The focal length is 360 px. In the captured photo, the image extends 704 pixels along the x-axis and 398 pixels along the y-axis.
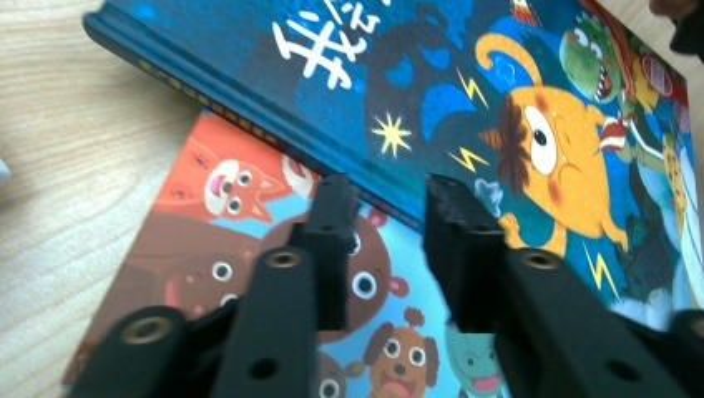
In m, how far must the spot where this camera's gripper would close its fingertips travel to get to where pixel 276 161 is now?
0.040

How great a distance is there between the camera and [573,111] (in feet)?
0.623

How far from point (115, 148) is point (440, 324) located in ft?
0.426

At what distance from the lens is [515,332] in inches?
2.65

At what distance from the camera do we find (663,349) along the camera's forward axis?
59 millimetres

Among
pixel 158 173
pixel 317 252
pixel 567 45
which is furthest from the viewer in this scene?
pixel 567 45

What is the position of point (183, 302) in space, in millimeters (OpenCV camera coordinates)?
(-47, 29, 100)

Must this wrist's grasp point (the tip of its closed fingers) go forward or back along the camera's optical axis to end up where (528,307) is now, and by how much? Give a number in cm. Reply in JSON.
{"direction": "back", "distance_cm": 5.1}

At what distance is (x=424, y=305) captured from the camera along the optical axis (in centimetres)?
12.9

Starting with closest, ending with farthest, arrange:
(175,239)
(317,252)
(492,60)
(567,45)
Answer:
(317,252)
(175,239)
(492,60)
(567,45)

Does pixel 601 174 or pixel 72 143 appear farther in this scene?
pixel 601 174

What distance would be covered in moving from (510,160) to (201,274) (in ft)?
0.433

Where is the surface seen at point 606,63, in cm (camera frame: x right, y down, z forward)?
(15.7, -8.4, 22.0)

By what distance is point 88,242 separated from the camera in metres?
0.112

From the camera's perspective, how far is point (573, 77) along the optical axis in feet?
0.657

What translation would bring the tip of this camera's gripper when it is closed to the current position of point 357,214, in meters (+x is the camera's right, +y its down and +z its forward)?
(-0.008, 0.004, 0.016)

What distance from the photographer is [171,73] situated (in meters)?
0.111

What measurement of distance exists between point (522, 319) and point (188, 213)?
9.2cm

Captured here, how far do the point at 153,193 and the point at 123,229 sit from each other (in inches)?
0.60

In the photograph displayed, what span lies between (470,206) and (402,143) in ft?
0.183

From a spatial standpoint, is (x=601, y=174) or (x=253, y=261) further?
(x=601, y=174)

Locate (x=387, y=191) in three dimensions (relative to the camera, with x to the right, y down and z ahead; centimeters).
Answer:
(1.3, -0.3, 12.9)

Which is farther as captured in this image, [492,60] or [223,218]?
[492,60]

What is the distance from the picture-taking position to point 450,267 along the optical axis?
0.082 meters

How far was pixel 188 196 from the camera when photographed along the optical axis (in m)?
0.109

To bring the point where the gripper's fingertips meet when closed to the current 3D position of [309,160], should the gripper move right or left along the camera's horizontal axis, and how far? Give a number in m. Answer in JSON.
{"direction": "left", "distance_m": 0.024}
